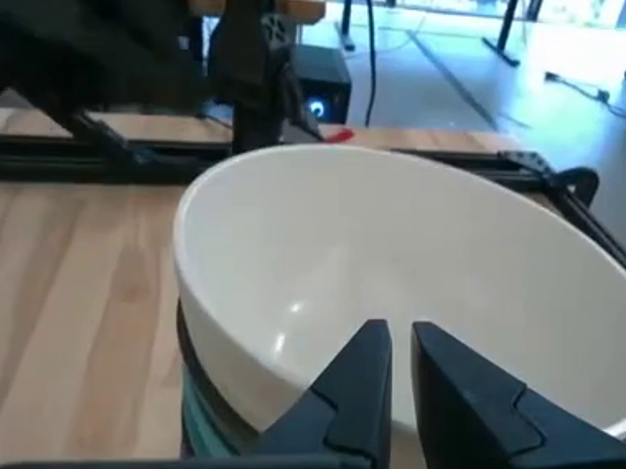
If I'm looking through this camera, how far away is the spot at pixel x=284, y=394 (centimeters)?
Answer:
~11.6 centimeters
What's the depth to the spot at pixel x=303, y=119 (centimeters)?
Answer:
~61.6 centimeters
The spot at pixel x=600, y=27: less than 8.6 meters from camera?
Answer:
Yes
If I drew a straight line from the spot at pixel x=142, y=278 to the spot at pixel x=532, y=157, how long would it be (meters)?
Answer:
~0.526 meters
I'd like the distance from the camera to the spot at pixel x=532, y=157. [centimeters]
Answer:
~71.4 centimeters
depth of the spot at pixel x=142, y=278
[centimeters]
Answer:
~47.7 centimeters
